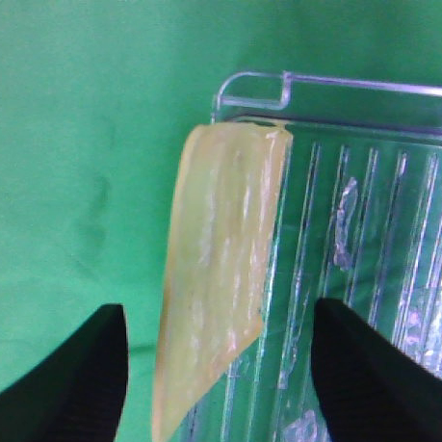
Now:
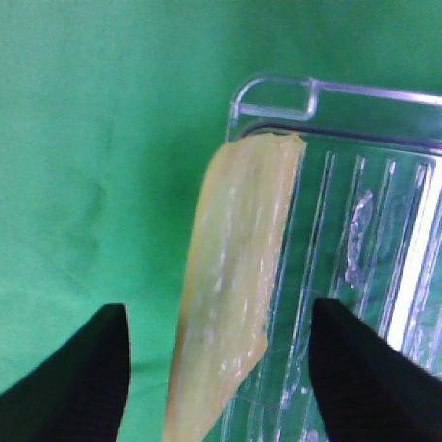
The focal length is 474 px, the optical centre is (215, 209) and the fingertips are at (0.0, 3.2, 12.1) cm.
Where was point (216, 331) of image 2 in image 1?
[206, 303]
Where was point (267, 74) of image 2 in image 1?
[248, 69]
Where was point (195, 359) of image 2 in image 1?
[183, 324]
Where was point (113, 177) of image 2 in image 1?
[117, 171]
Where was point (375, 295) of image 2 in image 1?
[364, 277]
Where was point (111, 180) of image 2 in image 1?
[116, 174]
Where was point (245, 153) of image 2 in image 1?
[224, 138]
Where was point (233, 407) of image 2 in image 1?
[233, 386]
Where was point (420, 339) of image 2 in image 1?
[409, 319]
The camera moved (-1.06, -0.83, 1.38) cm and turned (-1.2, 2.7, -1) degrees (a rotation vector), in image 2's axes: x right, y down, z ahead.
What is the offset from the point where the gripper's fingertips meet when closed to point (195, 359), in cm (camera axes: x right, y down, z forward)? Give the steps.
In image 1: (183, 324)
Lens distortion: small
With the camera's turn undone = (183, 324) rotated by (1.2, -2.7, 1) degrees = (159, 313)
Disparity in y = 313 - 359 = -46 px
Pixels from centre = 313 - 209 = 104 px
Depth = (focal length * move down - pixels from centre * move ahead) / disparity = (474 * (-0.83) - 104 * 1.38) / (-46) = (-393.42 - 143.52) / (-46) = -536.94 / (-46) = 11.7 cm
Right of the camera = (x - centre x) * depth / focal length = (195 - 215) * 11.7 / 474 = -0.5 cm
Down from the camera = (y - centre y) * depth / focal length = (359 - 209) * 11.7 / 474 = 3.7 cm
From the fingertips = (right, down, depth) - fingertips = (-0.5, 3.7, 11.7) - (0.0, 3.2, 12.1) = (-0.5, 0.5, -0.4) cm
Would the fingertips close on that exact spot? yes
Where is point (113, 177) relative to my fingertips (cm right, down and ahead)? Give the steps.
In image 1: (117, 171)
Lens distortion: small
With the camera's turn undone = (117, 171) rotated by (1.2, -2.7, 1) degrees = (94, 159)
Disparity in x = 94 - 113 = -19 px
Pixels from centre = 94 - 215 = -121 px
Depth = (focal length * move right - pixels from centre * move ahead) / disparity = (474 * (-1.06) - (-121) * 1.38) / (-19) = (-502.44 - (-166.98)) / (-19) = -335.46 / (-19) = 17.7 cm
Right of the camera = (x - centre x) * depth / focal length = (113 - 215) * 17.7 / 474 = -3.8 cm
Down from the camera = (y - centre y) * depth / focal length = (177 - 209) * 17.7 / 474 = -1.2 cm
From the fingertips = (right, down, depth) - fingertips = (-3.8, -1.2, 17.7) - (0.0, 3.2, 12.1) = (-3.8, -4.4, 5.6) cm
Would the fingertips close on that exact spot? no
